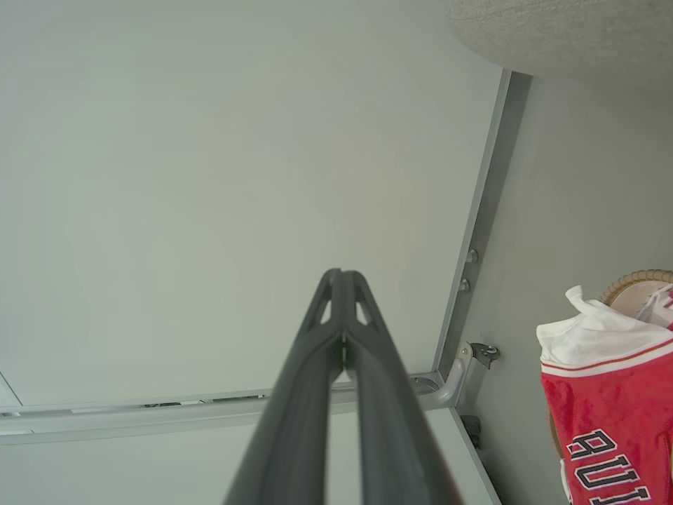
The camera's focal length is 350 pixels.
In this photo, of pixel <588, 228> and pixel <219, 280>, the more distant one is pixel <219, 280>.
In this photo, of pixel <41, 237> and pixel <130, 59>, the more distant one is pixel <41, 237>.
The distance between the lens and pixel <169, 421> is 83 cm.
Measured from the camera, pixel <64, 461> is 73 cm away.
